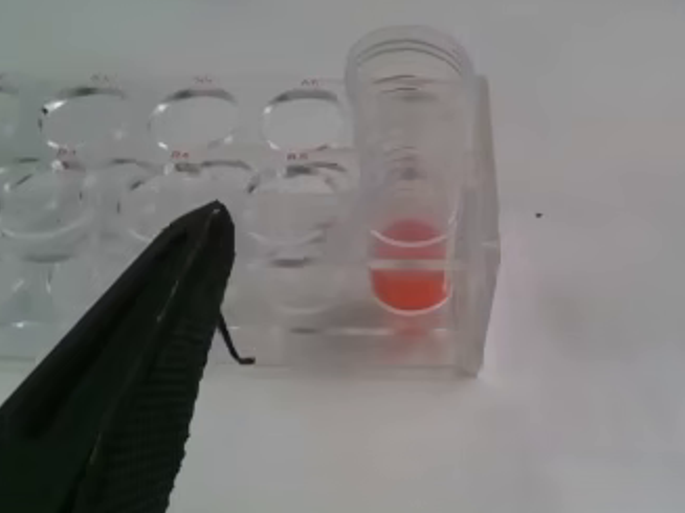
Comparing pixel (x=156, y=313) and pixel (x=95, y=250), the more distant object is pixel (x=95, y=250).
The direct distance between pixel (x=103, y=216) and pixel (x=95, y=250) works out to 1.1 centimeters.
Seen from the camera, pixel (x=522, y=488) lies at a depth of 21.7 centimeters.
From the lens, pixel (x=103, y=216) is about 21.9 centimeters away.
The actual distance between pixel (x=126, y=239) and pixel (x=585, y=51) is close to 25.8 centimeters.
